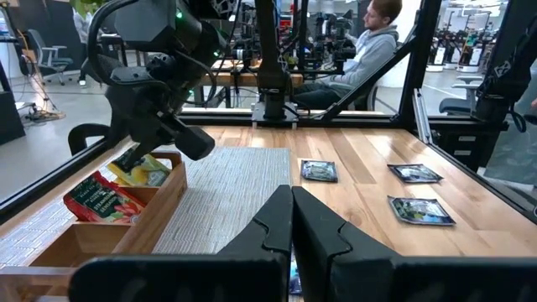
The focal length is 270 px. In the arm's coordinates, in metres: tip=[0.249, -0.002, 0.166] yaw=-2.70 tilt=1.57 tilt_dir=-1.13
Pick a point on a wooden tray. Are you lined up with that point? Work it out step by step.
Wooden tray: pixel (34, 282)
Where the gripper would land if lowered straight down: below the picture
Offset right in the picture ≈ -0.199 m
Offset up in the picture ≈ 0.071 m
Picture right, in the arm's axes = (cos(yaw), sin(yaw)) = (cos(-2.70), sin(-2.70)) = (-0.904, -0.427)
Picture up, in the arm's axes = (-sin(yaw), cos(yaw)) = (0.427, -0.904)
Move = offset right * picture right + offset up * picture up = -0.199 * (-0.904, -0.427) + 0.071 * (0.427, -0.904) = (0.210, 0.021) m
New position = tip + move = (0.249, -0.002) + (0.210, 0.021) = (0.459, 0.019) m
Distance to move = sqrt(0.210^2 + 0.021^2) = 0.211 m
Lined up (within 0.02 m)? 0.211 >= 0.02, so no
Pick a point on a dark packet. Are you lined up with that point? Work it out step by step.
Dark packet: pixel (317, 170)
Where the gripper would land if lowered straight down: below the picture
Offset right in the picture ≈ 0.078 m
Offset up in the picture ≈ 0.373 m
Picture right, in the arm's axes = (cos(yaw), sin(yaw)) = (cos(-2.70), sin(-2.70)) = (-0.904, -0.427)
Picture up, in the arm's axes = (-sin(yaw), cos(yaw)) = (0.427, -0.904)
Move = offset right * picture right + offset up * picture up = 0.078 * (-0.904, -0.427) + 0.373 * (0.427, -0.904) = (0.089, -0.370) m
New position = tip + move = (0.249, -0.002) + (0.089, -0.370) = (0.338, -0.372) m
Distance to move = sqrt(0.089^2 + (-0.370)^2) = 0.381 m
Lined up (within 0.02 m)? 0.381 >= 0.02, so no
